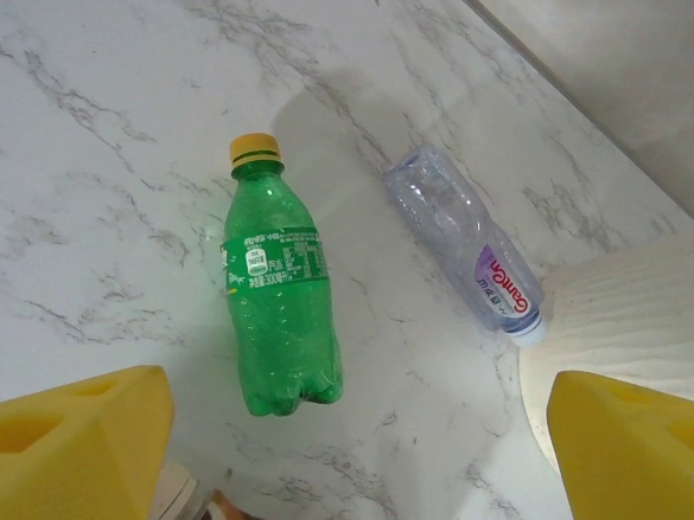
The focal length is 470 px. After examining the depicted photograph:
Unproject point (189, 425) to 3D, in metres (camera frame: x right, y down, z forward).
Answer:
(-0.088, 0.093, 0.263)

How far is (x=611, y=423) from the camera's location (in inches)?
2.87

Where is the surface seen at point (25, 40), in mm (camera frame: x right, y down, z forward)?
(-182, -124, 260)

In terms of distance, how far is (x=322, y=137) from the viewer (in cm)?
35.1

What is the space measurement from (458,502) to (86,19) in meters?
0.413

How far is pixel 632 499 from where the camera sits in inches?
2.68

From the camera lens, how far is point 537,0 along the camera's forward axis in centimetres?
49.6

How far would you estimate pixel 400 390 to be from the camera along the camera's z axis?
0.340 m

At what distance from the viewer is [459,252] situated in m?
0.344

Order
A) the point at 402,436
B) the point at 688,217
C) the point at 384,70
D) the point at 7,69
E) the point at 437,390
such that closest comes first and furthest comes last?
the point at 7,69, the point at 402,436, the point at 437,390, the point at 384,70, the point at 688,217

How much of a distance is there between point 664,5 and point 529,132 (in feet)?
0.590

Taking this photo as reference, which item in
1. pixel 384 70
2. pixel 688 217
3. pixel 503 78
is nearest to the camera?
pixel 384 70

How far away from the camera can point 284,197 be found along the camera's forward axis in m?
0.271

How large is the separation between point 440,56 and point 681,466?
17.67 inches

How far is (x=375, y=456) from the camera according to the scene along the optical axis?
31.9 centimetres

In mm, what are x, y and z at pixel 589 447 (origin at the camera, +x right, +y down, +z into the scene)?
(42, 33, 80)

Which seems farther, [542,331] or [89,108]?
[542,331]

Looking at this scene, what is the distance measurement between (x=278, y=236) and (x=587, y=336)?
0.255 metres

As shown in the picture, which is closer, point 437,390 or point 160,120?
point 160,120

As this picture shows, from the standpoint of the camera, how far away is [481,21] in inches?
19.36

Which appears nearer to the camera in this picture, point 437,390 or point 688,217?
point 437,390

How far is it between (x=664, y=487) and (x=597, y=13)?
568 mm

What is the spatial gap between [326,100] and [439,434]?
0.889 ft
